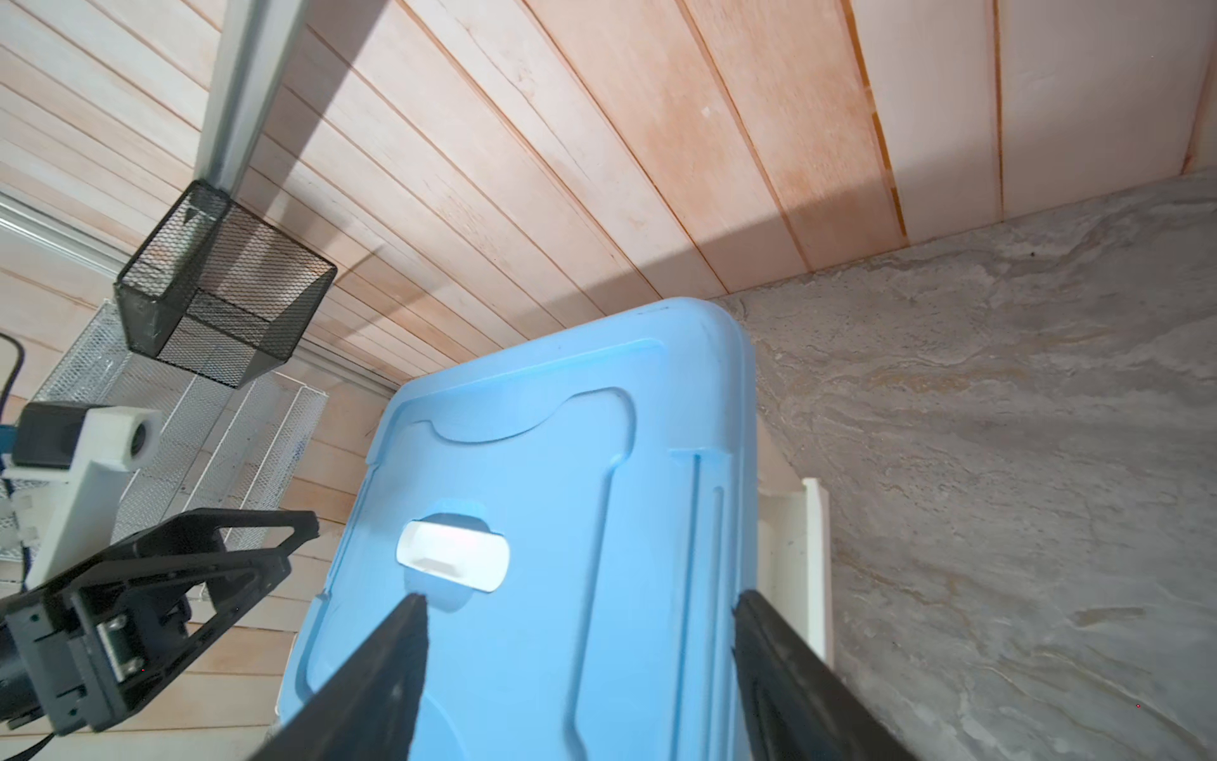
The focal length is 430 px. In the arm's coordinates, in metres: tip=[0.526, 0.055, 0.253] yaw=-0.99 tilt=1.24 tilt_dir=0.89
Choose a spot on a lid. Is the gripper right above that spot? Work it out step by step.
Lid: pixel (577, 445)
Going straight down, the gripper lands at: (703, 642)
Gap right in the picture ≈ -0.049 m
Gap up in the picture ≈ 0.080 m
Picture right, in the arm's axes = (cos(yaw), sin(yaw)) = (cos(-0.99), sin(-0.99)) = (0.549, -0.836)
Picture up, in the arm's axes = (-sin(yaw), cos(yaw)) = (0.836, 0.549)
Move = gap right · picture right + gap up · picture up = -0.049 · (0.549, -0.836) + 0.080 · (0.836, 0.549) = (0.040, 0.085) m
New position = tip + move = (0.526, 0.055) + (0.040, 0.085) = (0.566, 0.140) m
Length of the move = √(0.040² + 0.085²) = 0.094 m
Lined up (within 0.02 m)? 0.094 ≥ 0.02, so no
